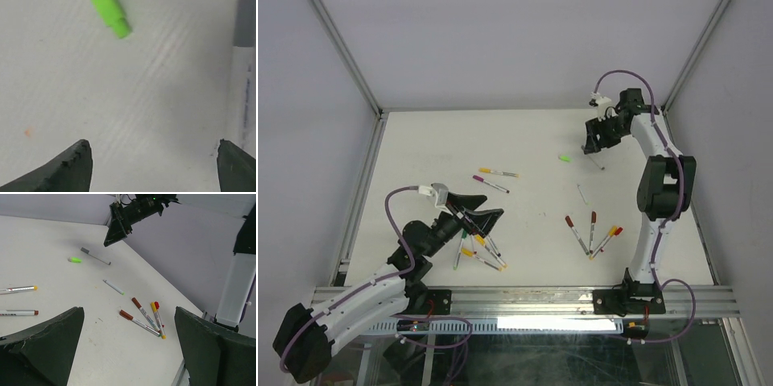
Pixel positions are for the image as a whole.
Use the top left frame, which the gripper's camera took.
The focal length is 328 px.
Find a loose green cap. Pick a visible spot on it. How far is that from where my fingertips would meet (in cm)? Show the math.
Where the fingertips would meet: at (155, 146), depth ≈ 14.9 cm
Loose green cap: at (111, 8), depth ≈ 21.2 cm
Forward = object depth - fingertip depth = 21.2 - 14.9 = 6.3 cm
Right of the fingertips ≈ -2.9 cm
Down from the fingertips ≈ -8.2 cm
Total distance = √(forward² + right² + down²) = √(6.3² + (-2.9)² + (-8.2)²) = 10.7 cm
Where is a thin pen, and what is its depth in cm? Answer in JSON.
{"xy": [242, 64], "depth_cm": 20.9}
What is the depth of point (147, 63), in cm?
22.7
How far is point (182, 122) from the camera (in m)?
0.231
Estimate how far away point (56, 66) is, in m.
0.245
